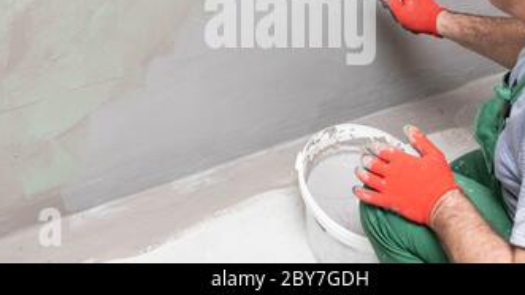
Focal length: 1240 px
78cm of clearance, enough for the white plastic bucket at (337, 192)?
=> Yes.
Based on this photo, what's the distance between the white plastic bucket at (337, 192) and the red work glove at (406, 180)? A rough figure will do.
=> 47cm.
